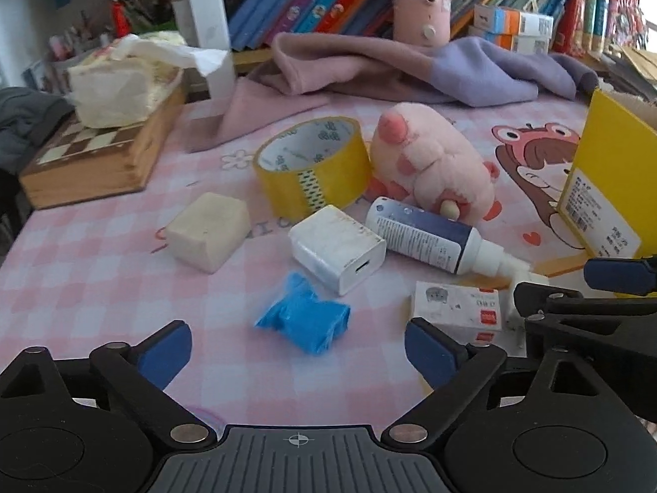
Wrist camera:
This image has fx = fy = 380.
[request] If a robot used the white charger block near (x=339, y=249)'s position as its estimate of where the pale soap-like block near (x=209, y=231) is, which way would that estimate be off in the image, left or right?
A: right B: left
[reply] A
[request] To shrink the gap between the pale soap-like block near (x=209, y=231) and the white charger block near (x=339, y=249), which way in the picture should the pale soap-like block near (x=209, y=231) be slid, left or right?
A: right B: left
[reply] A
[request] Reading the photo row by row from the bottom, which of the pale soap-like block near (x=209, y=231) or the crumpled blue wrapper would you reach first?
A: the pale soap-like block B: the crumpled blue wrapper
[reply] B
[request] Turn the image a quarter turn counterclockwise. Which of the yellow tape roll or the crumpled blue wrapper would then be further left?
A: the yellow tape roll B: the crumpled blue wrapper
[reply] A
